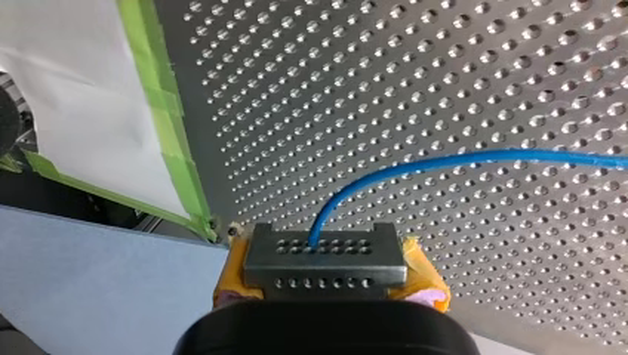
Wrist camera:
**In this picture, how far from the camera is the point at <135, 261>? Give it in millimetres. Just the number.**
660

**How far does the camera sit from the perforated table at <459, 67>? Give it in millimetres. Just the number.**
295

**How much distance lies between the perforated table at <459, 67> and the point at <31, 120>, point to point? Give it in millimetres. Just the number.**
603

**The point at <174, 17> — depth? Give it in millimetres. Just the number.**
364

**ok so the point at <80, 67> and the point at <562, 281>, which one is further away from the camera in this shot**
point at <80, 67>

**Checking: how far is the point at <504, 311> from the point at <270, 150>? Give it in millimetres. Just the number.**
289

